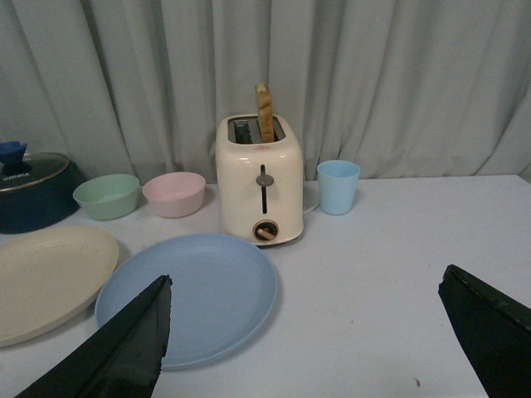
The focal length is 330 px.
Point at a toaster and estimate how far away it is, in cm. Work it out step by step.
Position in the image: (259, 195)
Edges: (217, 181), (302, 178)
Apparent span = √((302 - 217)² + (181 - 178)²) = 85 px
Actual span ≈ 12.7 cm
Depth = focal length × actual span / apparent span = 330 × 12.7 / 85 = 49.3 cm
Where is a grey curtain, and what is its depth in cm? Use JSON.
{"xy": [399, 84], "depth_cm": 60.7}
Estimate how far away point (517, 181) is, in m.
0.711
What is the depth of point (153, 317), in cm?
8.6
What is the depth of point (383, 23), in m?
0.539
